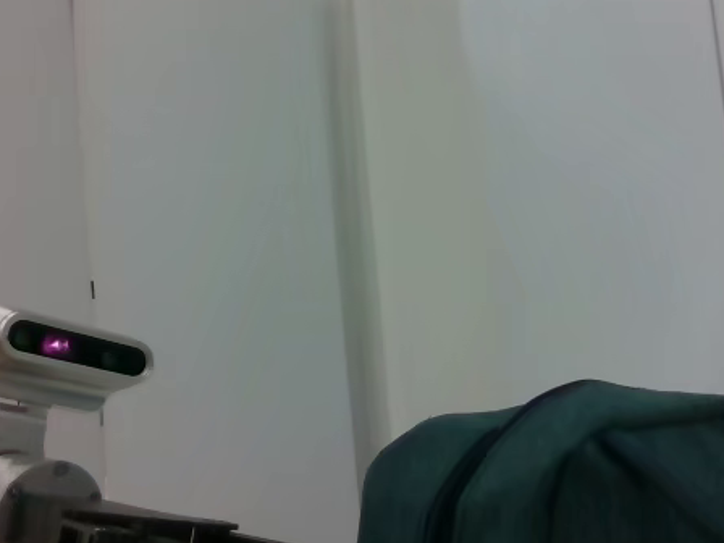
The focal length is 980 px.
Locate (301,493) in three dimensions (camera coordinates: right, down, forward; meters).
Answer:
(-0.076, 0.280, 1.234)

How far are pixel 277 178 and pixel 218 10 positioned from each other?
9.06 inches

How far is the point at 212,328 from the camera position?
1.233 meters

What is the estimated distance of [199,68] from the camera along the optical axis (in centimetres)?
126.7

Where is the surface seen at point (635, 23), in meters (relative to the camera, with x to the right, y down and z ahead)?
(0.206, -0.187, 0.736)

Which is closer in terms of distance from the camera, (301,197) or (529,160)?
(529,160)

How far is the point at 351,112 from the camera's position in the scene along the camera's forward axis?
1218 mm

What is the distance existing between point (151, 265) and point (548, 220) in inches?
22.48

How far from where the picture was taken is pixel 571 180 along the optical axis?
0.820 metres

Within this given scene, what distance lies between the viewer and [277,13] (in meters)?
1.279

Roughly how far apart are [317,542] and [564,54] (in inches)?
27.85

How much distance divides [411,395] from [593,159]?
0.432m

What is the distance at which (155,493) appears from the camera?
3.961ft

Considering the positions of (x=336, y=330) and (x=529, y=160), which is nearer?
(x=529, y=160)

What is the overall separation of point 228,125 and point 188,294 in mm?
224

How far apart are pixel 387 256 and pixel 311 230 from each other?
0.144 metres

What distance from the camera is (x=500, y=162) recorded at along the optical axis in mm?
915

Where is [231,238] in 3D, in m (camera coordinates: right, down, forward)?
(-0.165, -0.042, 1.248)

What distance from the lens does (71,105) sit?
1.249 m

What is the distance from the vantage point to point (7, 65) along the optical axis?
1.235 m
